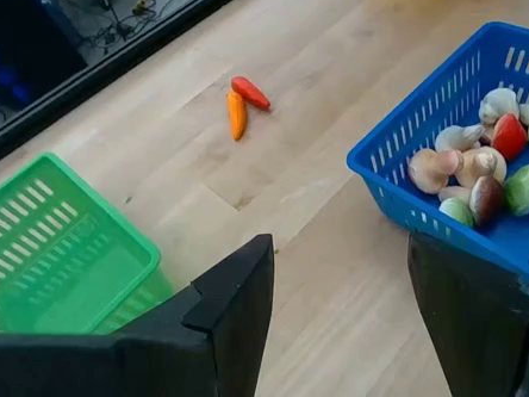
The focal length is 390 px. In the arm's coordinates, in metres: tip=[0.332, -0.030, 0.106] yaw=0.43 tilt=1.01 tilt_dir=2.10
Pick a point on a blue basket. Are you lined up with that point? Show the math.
Blue basket: pixel (396, 172)
Spot straight below the gripper: (357, 358)
Error right in the picture ~ 0.034 m
Error up in the picture ~ 0.105 m
Picture right, in the arm's axes = (cos(yaw), sin(yaw)) = (cos(0.43), sin(0.43)) = (0.909, 0.417)
Picture up, in the arm's axes = (-sin(yaw), cos(yaw)) = (-0.417, 0.909)
Move = error right * picture right + error up * picture up = 0.034 * (0.909, 0.417) + 0.105 * (-0.417, 0.909) = (-0.013, 0.110) m
Goal = tip + move = (0.332, -0.030) + (-0.013, 0.110) = (0.319, 0.080) m
Length of the move = sqrt((-0.013)**2 + 0.110**2) = 0.111 m
Lined up (within 0.02 m)? 0.111 >= 0.02, so no
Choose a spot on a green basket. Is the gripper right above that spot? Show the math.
Green basket: pixel (31, 254)
Spot straight below the gripper: (357, 358)
Error right in the picture ~ -0.235 m
Error up in the picture ~ 0.081 m
Picture right, in the arm's axes = (cos(yaw), sin(yaw)) = (cos(0.43), sin(0.43)) = (0.909, 0.417)
Picture up, in the arm's axes = (-sin(yaw), cos(yaw)) = (-0.417, 0.909)
Move = error right * picture right + error up * picture up = -0.235 * (0.909, 0.417) + 0.081 * (-0.417, 0.909) = (-0.247, -0.024) m
Goal = tip + move = (0.332, -0.030) + (-0.247, -0.024) = (0.085, -0.054) m
Length of the move = sqrt((-0.247)**2 + (-0.024)**2) = 0.248 m
Lined up (within 0.02 m)? 0.248 >= 0.02, so no
